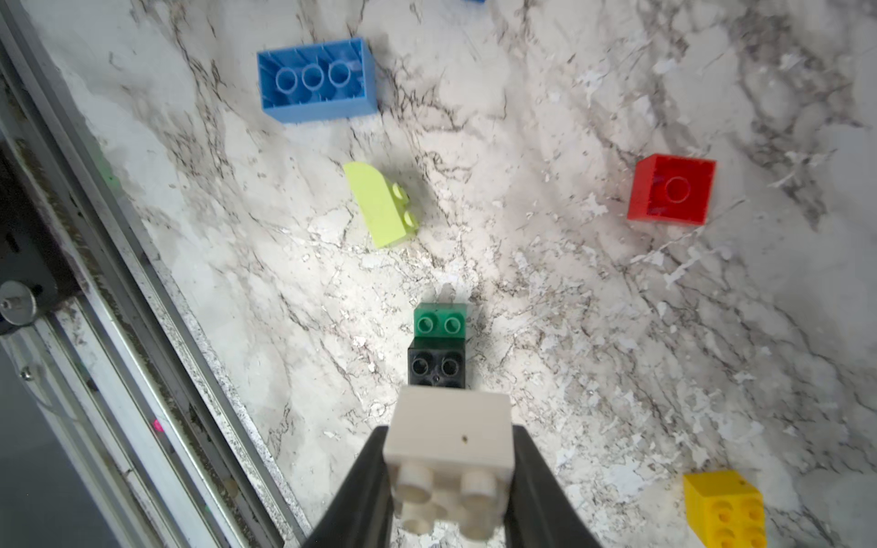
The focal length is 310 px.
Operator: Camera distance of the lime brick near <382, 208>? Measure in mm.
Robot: 169 millimetres
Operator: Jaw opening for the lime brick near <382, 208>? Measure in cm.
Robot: 2.6 centimetres
